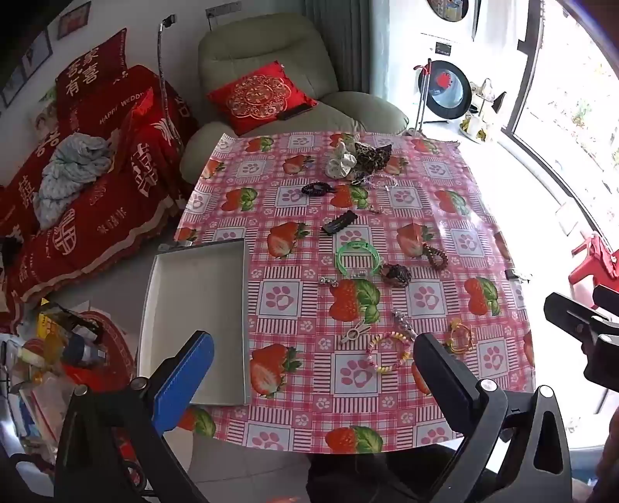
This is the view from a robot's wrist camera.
Q1. In this image, is point [224, 323] over 25 centimetres away from the camera? Reply YES or NO.
A1. YES

Q2. What distance separates point [264, 369] from point [245, 349]?
A2. Roughly 4.6 centimetres

Q3. So how far is point [219, 406] from point [510, 178]?
A3. Roughly 227.8 centimetres

Q4. Which of the two, point [219, 406] or point [510, 178], is further from the camera?
A4. Point [510, 178]

